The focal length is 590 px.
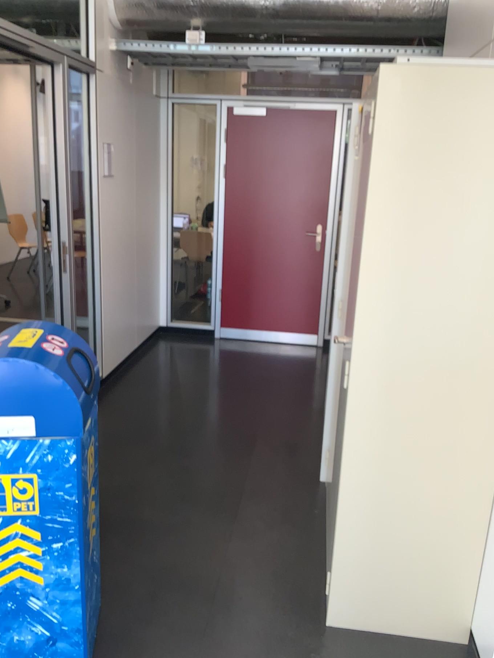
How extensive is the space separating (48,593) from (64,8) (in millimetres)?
3579

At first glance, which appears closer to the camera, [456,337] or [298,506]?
[456,337]

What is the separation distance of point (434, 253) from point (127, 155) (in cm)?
326

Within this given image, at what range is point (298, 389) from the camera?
4.42 m

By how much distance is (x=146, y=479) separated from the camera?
3057mm

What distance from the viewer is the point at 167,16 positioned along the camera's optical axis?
12.7 feet

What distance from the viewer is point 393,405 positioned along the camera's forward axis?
1907mm

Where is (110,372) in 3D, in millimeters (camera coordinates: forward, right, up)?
(4451, -1032, -333)

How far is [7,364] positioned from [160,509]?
1.46 metres

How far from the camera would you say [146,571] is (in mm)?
2368

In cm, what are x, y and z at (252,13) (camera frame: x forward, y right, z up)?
(374, 4, 202)

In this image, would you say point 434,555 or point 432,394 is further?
point 434,555

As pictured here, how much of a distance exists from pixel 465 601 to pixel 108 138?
137 inches

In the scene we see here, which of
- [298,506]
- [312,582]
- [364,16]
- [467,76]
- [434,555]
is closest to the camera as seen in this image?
[467,76]

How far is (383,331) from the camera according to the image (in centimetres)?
185

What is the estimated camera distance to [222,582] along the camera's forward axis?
233 centimetres

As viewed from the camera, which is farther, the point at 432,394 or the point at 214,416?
the point at 214,416

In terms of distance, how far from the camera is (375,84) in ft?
5.51

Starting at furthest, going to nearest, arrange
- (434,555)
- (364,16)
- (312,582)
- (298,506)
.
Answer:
(364,16) → (298,506) → (312,582) → (434,555)

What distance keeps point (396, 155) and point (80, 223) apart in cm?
269

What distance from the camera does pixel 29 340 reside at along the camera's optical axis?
1.71m

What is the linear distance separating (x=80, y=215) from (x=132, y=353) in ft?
4.56

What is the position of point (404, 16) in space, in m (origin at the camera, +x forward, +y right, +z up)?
(3.61, 0.98, 1.93)
